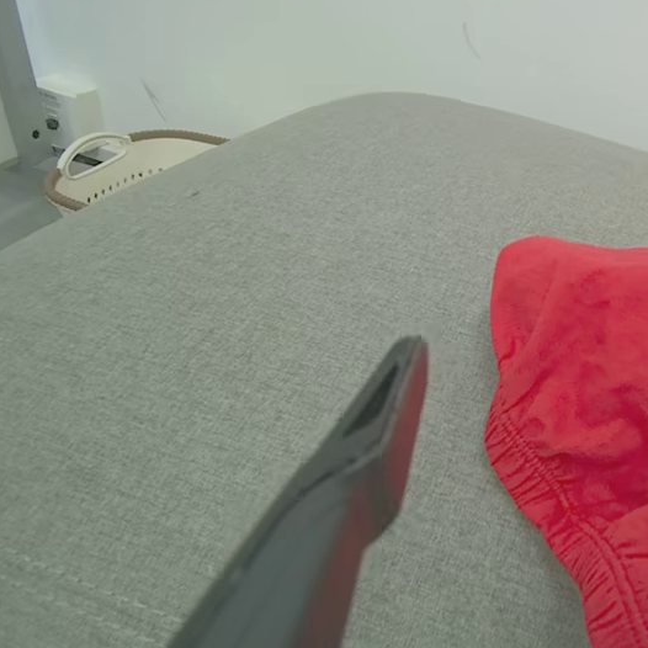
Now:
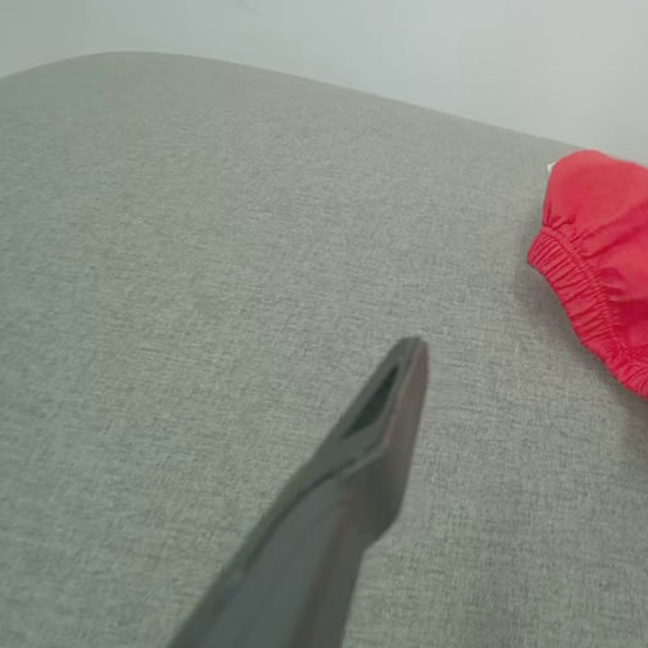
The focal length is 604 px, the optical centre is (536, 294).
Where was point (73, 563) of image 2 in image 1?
[431, 481]
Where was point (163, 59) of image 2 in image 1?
[422, 99]
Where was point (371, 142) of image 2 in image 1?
[600, 177]
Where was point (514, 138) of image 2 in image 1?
out of view
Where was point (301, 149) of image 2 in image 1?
[547, 182]
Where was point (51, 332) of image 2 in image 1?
[396, 312]
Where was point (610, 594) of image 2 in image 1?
out of view
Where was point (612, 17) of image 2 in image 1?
out of view
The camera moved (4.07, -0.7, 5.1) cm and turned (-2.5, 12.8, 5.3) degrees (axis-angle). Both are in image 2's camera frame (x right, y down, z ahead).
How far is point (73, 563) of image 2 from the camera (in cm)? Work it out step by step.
Match in image 1: (431, 481)
Lens distortion: too large to triangulate
Estimated depth: about 14.6 cm
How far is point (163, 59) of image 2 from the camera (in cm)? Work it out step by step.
Match in image 1: (422, 99)
Lens distortion: too large to triangulate
Estimated depth: about 41.4 cm
